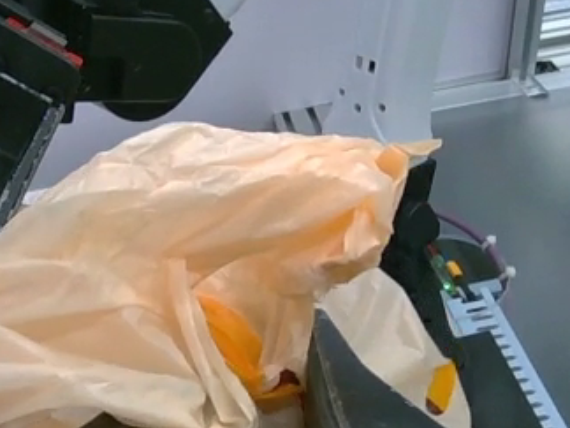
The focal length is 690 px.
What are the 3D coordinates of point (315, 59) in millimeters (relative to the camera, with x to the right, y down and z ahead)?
(35, -177, 797)

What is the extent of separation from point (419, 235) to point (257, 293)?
395mm

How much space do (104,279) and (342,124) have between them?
385 millimetres

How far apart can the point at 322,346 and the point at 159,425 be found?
3.4cm

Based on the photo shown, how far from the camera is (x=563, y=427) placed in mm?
472

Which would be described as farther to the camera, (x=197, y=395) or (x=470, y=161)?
(x=470, y=161)

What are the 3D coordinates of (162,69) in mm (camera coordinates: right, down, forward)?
(-48, -56, 270)

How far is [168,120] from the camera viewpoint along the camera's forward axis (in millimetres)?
794

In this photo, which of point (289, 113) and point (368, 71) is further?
point (289, 113)

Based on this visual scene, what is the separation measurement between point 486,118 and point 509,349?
0.33 metres

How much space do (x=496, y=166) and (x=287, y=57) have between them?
261 millimetres

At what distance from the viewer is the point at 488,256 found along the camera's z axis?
1.980ft

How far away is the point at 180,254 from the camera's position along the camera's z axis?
0.10 m

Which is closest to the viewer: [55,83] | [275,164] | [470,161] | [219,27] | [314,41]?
[275,164]

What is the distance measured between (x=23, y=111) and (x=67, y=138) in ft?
2.10

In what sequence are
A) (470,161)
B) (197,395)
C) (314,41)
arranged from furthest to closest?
1. (314,41)
2. (470,161)
3. (197,395)

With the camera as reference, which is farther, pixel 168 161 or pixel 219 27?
pixel 219 27

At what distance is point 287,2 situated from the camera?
749 mm

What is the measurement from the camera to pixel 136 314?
9.7 centimetres

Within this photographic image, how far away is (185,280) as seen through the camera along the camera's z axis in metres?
0.10

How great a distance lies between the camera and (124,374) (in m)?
0.09

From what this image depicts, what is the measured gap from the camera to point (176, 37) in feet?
0.88

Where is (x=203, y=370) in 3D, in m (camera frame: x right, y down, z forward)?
(-0.011, 0.021, 0.090)
